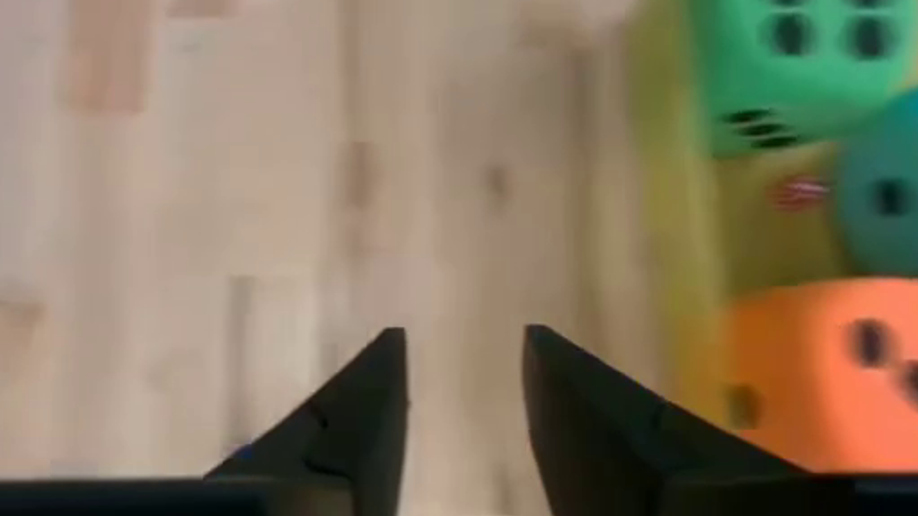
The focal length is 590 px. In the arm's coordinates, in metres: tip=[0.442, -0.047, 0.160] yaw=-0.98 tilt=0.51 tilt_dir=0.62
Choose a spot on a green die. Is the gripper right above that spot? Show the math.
Green die: at (805, 6)
Where the gripper would land: (453, 358)
Error right in the picture ≈ 0.123 m
Error up in the picture ≈ 0.123 m
Picture right, in the arm's axes = (cos(yaw), sin(yaw)) = (cos(-0.98), sin(-0.98)) = (0.557, -0.830)
Picture up, in the arm's axes = (-sin(yaw), cos(yaw)) = (0.830, 0.557)
Move = error right · picture right + error up · picture up = 0.123 · (0.557, -0.830) + 0.123 · (0.830, 0.557) = (0.171, -0.034) m
Goal = tip + move = (0.442, -0.047) + (0.171, -0.034) = (0.613, -0.081) m
Distance to move = √(0.171² + (-0.034)²) = 0.174 m
Lined up (within 0.02 m)? 0.174 ≥ 0.02, so no
